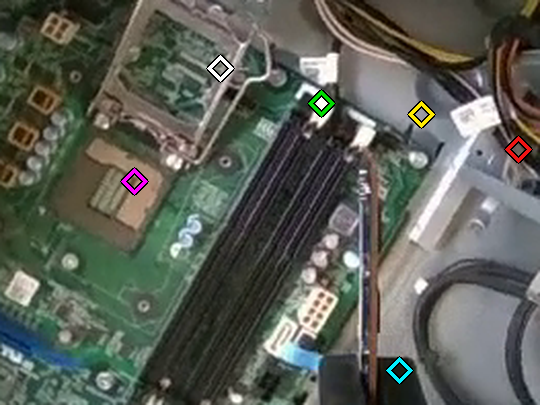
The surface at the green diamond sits 34 centimeters from the camera.
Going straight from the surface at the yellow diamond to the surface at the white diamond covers 9 centimeters.
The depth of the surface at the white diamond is 35 centimeters.
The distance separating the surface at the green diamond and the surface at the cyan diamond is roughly 19 centimeters.
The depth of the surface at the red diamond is 34 centimeters.
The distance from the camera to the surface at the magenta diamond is 36 centimeters.
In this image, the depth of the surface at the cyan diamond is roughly 16 centimeters.
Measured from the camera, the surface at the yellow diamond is 37 centimeters away.
